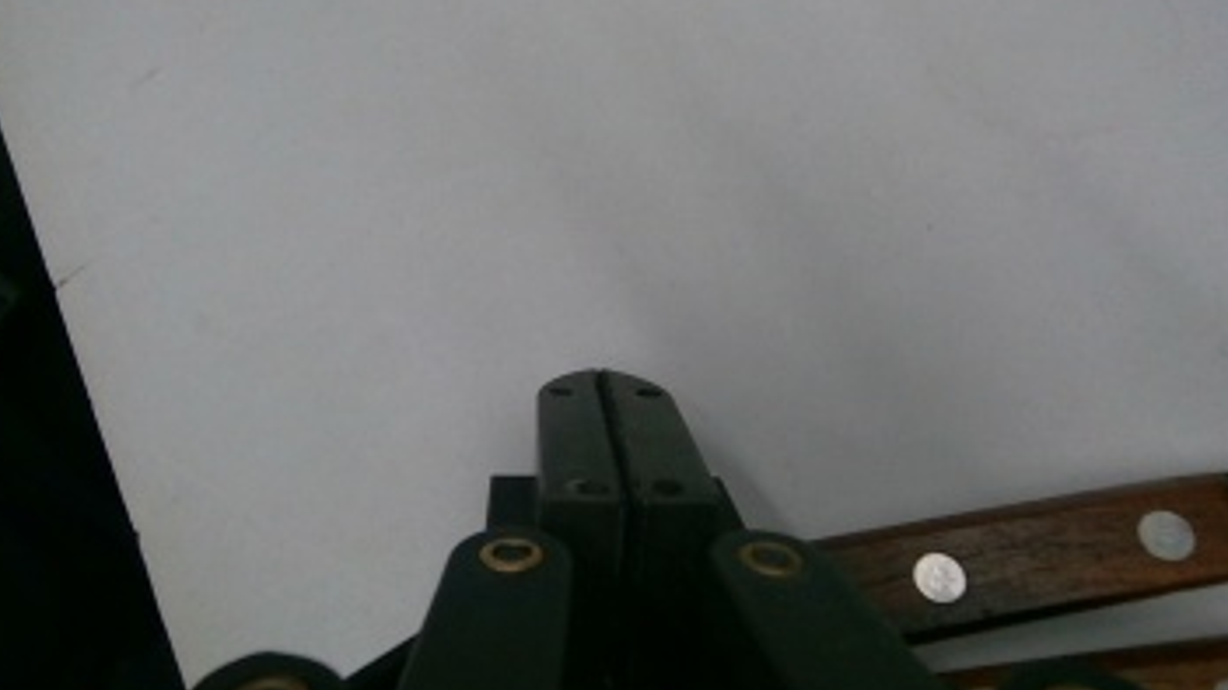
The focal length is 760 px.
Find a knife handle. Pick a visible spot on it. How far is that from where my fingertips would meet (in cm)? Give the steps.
Where the fingertips would meet: at (580, 419), depth ≈ 11.2 cm
Knife handle: at (1002, 565), depth ≈ 9.0 cm
Ahead = object depth - fingertip depth = 9.0 - 11.2 = -2.2 cm
Right of the fingertips ≈ 4.9 cm
Down from the fingertips ≈ 1.6 cm
Straight-line distance = √(ahead² + right² + down²) = √((-2.2)² + 4.9² + 1.6²) = 5.6 cm
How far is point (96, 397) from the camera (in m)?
0.127
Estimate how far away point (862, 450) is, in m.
0.106
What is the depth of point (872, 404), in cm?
10.7
